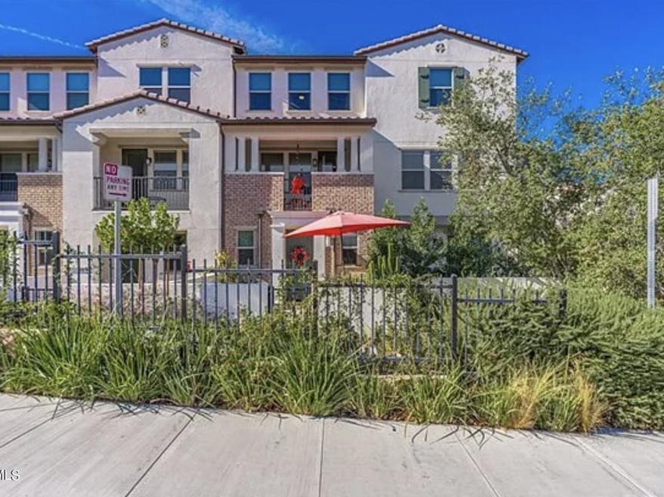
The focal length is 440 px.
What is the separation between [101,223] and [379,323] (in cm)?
1073

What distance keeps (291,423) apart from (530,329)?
2829mm

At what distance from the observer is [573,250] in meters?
9.37

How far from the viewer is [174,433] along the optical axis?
4.33 m

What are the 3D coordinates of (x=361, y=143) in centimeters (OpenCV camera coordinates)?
(106, -378, 1600)

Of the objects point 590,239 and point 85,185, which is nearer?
point 590,239

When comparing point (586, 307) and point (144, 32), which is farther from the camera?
point (144, 32)

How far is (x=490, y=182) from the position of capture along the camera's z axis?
37.1ft

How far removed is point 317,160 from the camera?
58.7ft

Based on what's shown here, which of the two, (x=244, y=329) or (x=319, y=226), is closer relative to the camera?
(x=244, y=329)

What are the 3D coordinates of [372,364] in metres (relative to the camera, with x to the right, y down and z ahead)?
(0.48, 1.36, 5.21)

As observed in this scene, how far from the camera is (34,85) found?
17.2 m

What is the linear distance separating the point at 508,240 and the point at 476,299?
579cm

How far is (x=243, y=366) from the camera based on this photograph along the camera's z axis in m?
5.05

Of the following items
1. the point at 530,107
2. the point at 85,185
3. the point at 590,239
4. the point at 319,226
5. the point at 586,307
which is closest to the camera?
the point at 586,307

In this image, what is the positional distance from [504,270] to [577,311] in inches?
278

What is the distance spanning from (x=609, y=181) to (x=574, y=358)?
4.58 meters

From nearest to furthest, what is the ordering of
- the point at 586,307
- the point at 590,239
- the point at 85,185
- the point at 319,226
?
the point at 586,307 < the point at 590,239 < the point at 319,226 < the point at 85,185

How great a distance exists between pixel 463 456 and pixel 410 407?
2.68ft

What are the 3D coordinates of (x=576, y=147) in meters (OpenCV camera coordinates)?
(5.52, -2.29, 10.11)

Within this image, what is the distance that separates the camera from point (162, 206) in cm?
1364

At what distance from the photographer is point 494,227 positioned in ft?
34.9

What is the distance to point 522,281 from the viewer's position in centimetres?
854
